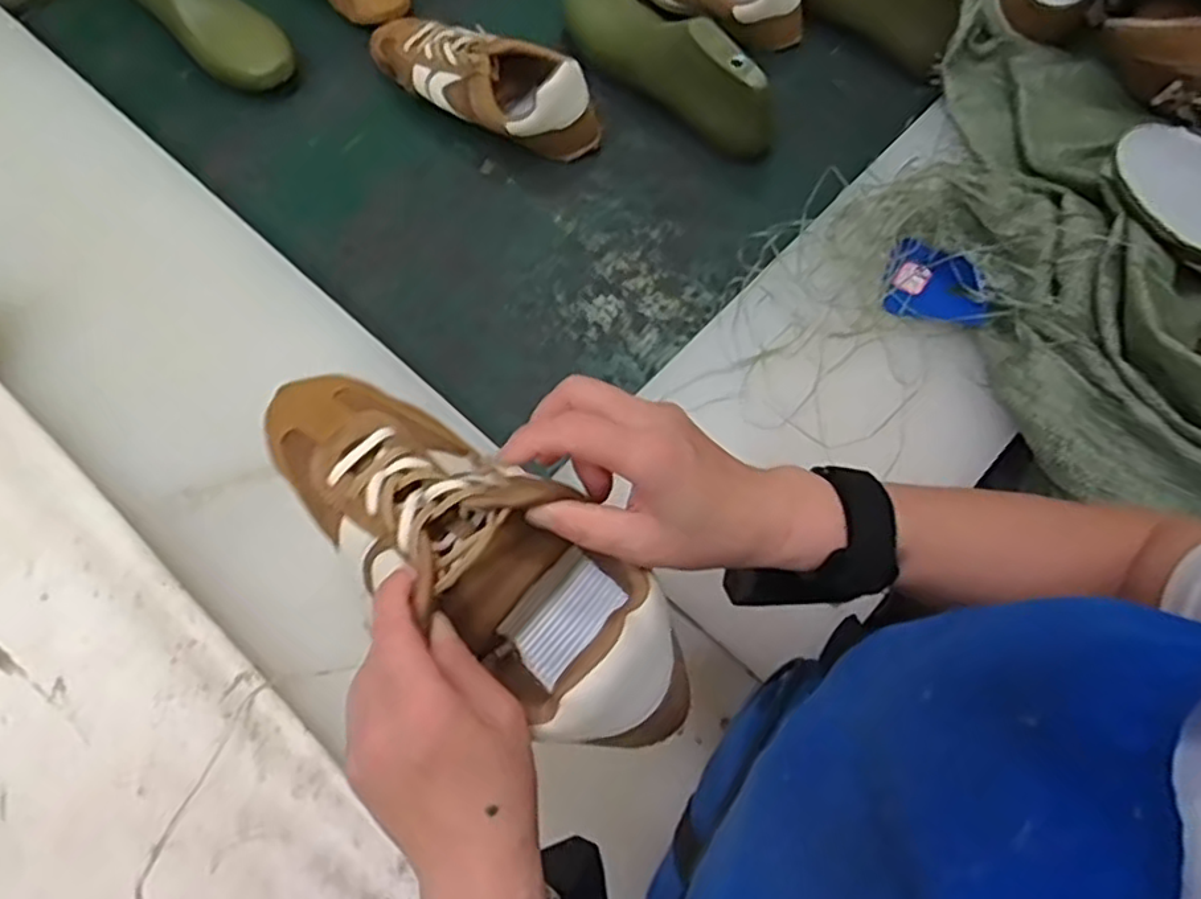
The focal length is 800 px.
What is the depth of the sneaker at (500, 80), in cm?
78.7
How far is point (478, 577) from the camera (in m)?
0.35
